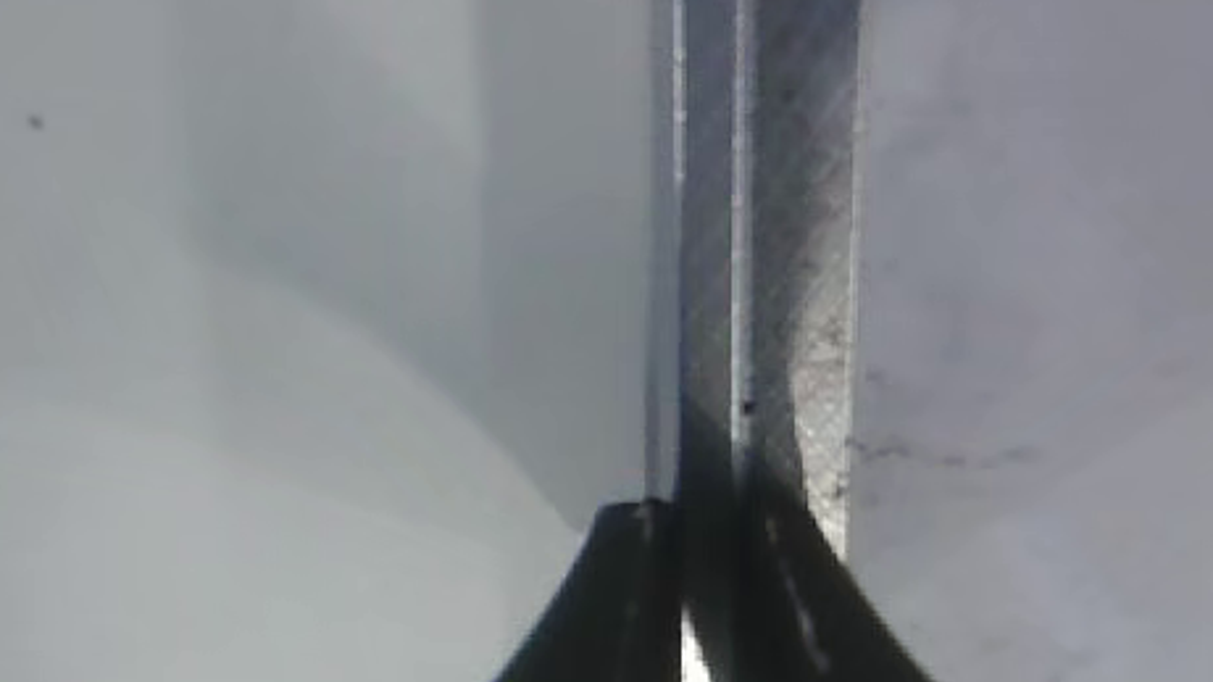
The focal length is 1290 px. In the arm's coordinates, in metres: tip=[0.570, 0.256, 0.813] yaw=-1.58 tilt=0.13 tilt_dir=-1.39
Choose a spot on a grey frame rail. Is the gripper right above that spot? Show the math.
Grey frame rail: at (761, 143)
Spot straight below the gripper: (700, 589)
Offset right in the image ≈ 0.005 m
Offset up in the image ≈ 0.045 m
Image right, in the arm's axes = (cos(yaw), sin(yaw)) = (cos(-1.58), sin(-1.58)) = (-0.009, -1.000)
Image up, in the arm's axes = (-sin(yaw), cos(yaw)) = (1.000, -0.009)
Move = offset right × image right + offset up × image up = 0.005 × (-0.009, -1.000) + 0.045 × (1.000, -0.009) = (0.045, -0.005) m
Target = tip + move = (0.570, 0.256) + (0.045, -0.005) = (0.615, 0.251) m
Length of the move = √(0.045² + (-0.005)²) = 0.045 m
Lined up (within 0.02 m)? 0.045 ≥ 0.02, so no
